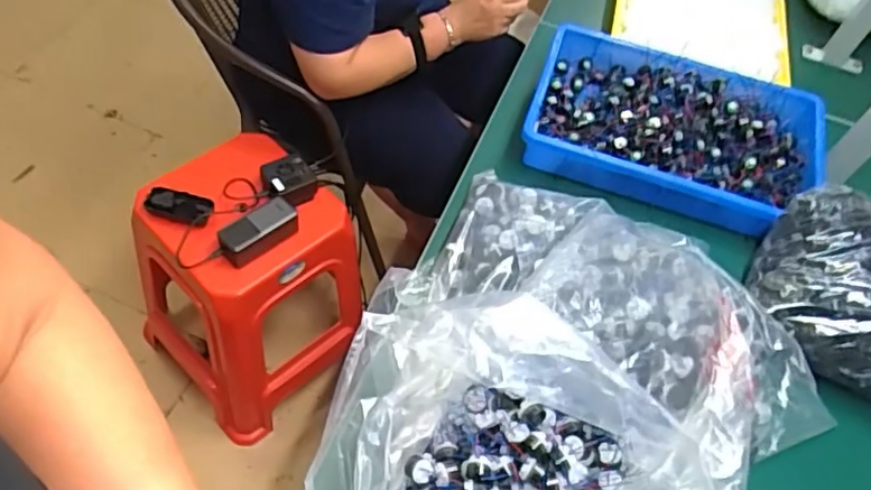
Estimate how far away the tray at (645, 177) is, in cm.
85.6
